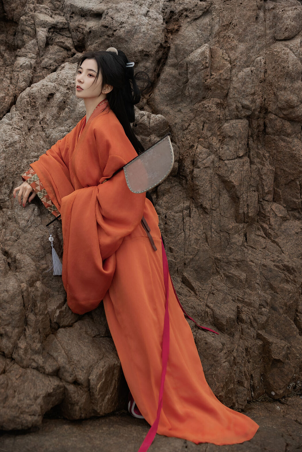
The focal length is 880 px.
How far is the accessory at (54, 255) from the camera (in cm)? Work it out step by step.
Opposite edges: (49, 231), (54, 275)
True span ≈ 19.5 cm
Span in the image = √((54 − 49)² + (275 − 231)²) = 44 px
Depth = focal length × true span ÷ span in the image = 880 × 19.5 ÷ 44 = 390.0 cm
